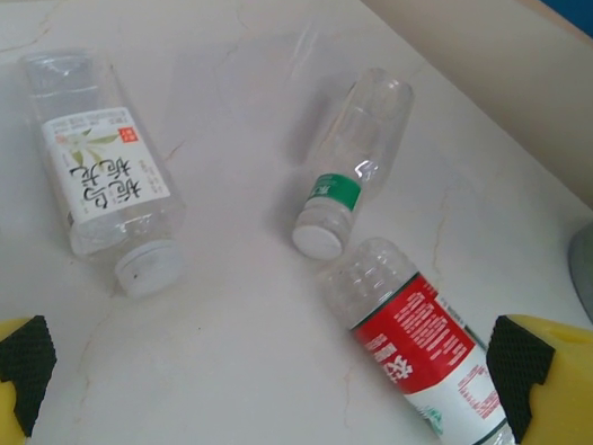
**If the white label located at (107, 175) and the red label located at (423, 338) got mixed up and traded places, where would the red label located at (423, 338) sit relative to the white label located at (107, 175) afterward, left or right?
(A) right
(B) left**
(B)

**If you stood beside the camera facing the same way as the lens, which side is the white label located at (107, 175) on, right or left?
(A) right
(B) left**
(B)

**Working up from the photo's lower edge, would the red label located at (423, 338) be met sooner than the white label located at (107, 175)?
(A) yes
(B) no**
(A)

**Pulling the red label located at (423, 338) to centre it in the picture: is the trailing edge its left or right side?
(A) right
(B) left**
(A)

